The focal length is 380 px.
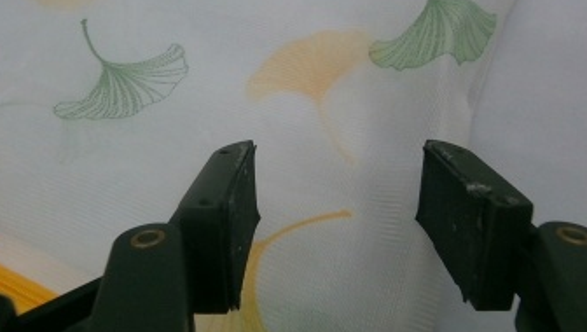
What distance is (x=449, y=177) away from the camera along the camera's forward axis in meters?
0.083

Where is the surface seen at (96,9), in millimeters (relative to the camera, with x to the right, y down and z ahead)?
(-92, -74, 183)

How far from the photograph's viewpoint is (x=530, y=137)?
0.423 feet

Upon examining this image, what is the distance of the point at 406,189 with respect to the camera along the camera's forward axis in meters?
0.125

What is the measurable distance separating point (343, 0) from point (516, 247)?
128mm

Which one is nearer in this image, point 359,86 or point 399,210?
point 399,210

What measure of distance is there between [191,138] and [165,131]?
1.2cm

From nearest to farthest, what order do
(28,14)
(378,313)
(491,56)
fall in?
(378,313) < (491,56) < (28,14)

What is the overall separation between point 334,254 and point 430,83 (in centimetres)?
7.2

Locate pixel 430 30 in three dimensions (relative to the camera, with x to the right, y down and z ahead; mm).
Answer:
(55, -54, 147)

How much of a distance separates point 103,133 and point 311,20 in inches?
3.84

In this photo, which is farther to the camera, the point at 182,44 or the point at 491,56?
the point at 182,44

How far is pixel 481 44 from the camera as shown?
0.464ft

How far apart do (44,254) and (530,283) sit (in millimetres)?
153

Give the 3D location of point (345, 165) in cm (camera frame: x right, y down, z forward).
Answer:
(1.8, 0.0, 13.3)

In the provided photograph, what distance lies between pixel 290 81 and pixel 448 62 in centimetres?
6.1

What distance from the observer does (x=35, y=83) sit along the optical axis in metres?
0.171

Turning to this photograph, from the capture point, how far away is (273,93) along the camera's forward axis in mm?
151

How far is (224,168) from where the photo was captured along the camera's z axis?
8.7 centimetres

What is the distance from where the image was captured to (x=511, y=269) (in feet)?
0.233

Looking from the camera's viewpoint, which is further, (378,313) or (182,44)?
(182,44)

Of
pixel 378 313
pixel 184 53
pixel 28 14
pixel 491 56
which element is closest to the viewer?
pixel 378 313

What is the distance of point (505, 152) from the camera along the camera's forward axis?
12.9 cm
